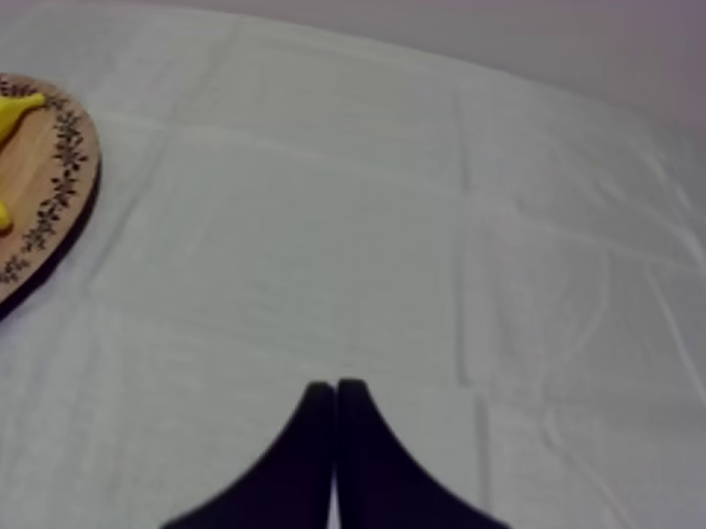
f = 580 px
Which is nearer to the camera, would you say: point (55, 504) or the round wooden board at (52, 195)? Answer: point (55, 504)
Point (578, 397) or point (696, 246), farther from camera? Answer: point (696, 246)
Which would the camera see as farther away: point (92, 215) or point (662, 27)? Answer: point (662, 27)
